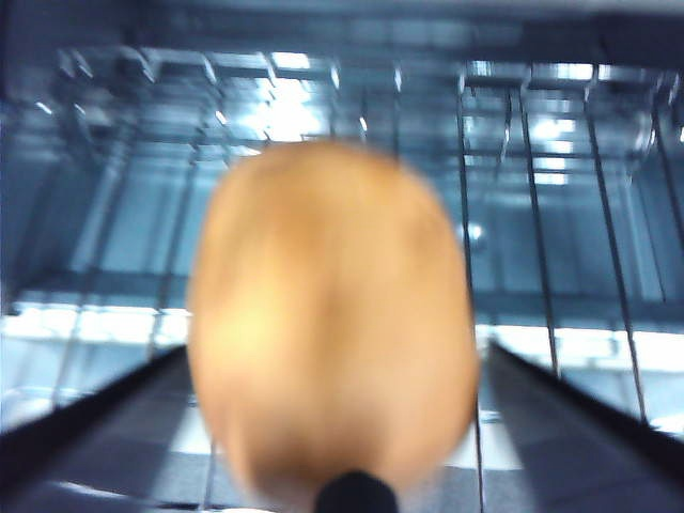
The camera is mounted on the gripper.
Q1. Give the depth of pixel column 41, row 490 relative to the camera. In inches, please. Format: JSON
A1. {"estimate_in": 2.6}

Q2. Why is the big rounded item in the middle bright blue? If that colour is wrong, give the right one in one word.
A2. Orange

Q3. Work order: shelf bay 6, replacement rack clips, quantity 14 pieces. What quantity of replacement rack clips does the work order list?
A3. The work order lists 14 pieces.

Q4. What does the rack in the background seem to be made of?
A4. Metal wire

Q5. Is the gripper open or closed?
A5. It is partly open, with its fingers on either side of the rounded object.

